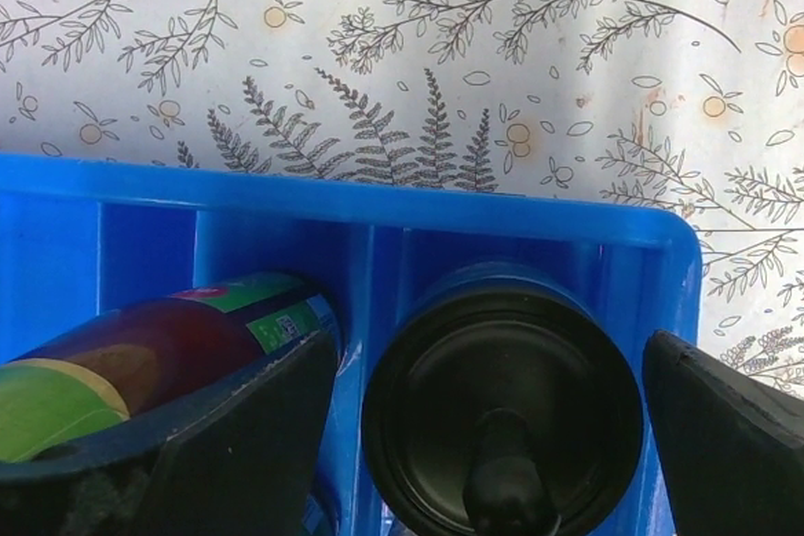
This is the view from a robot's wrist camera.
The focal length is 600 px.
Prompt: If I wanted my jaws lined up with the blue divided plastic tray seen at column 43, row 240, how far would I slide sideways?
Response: left by 17.7cm

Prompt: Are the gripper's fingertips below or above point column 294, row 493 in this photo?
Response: above

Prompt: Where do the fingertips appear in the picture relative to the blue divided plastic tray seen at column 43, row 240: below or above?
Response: below

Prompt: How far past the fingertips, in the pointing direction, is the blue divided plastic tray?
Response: approximately 7.8cm

